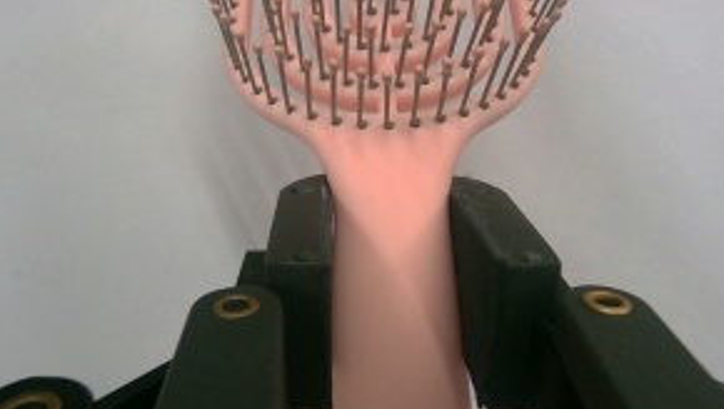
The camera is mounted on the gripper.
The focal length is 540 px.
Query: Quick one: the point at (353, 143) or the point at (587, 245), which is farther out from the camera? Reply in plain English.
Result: The point at (587, 245), I'd say.
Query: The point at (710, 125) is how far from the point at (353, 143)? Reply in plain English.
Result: Straight line: 5.6 inches.
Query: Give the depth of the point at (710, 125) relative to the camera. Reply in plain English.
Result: 7.2 inches, roughly.
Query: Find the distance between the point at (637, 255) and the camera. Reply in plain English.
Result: 6.4 inches, roughly.
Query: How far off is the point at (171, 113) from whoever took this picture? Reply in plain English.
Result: Close to 7.2 inches.
